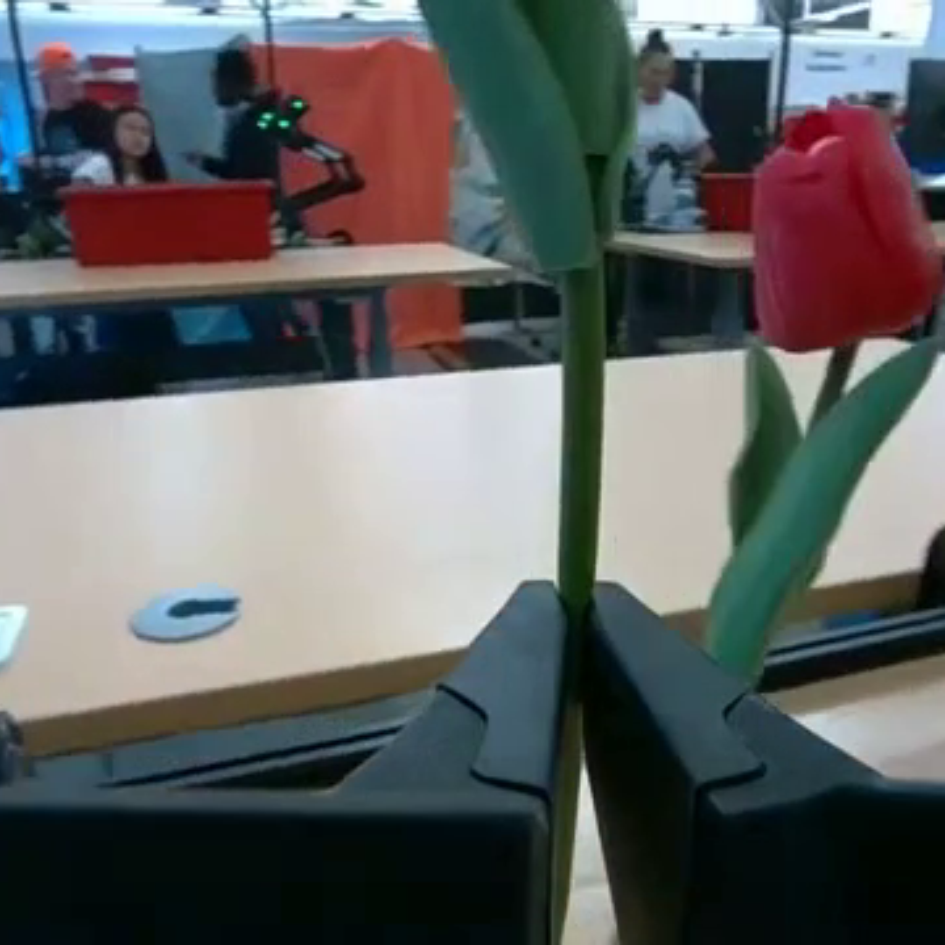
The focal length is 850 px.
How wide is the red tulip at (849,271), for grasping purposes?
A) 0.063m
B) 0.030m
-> B
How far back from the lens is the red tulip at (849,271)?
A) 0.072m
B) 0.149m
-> B
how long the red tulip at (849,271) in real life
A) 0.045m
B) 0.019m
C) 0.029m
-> A
